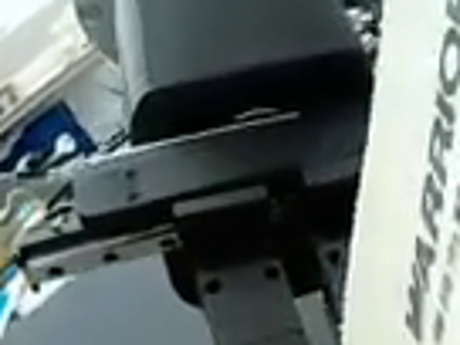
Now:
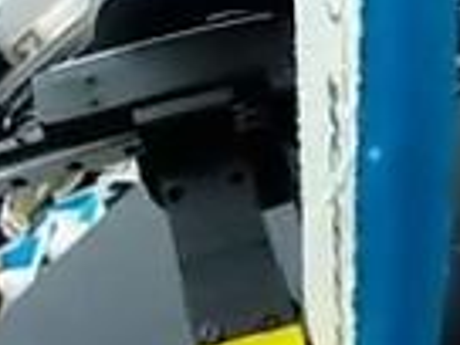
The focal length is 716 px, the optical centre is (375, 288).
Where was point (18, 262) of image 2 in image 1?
out of view
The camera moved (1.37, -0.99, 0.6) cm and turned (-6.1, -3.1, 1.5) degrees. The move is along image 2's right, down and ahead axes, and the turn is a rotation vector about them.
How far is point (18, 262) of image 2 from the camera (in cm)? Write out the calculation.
Match in image 1: out of view, so can't triangulate
Depth ≈ 132.4 cm
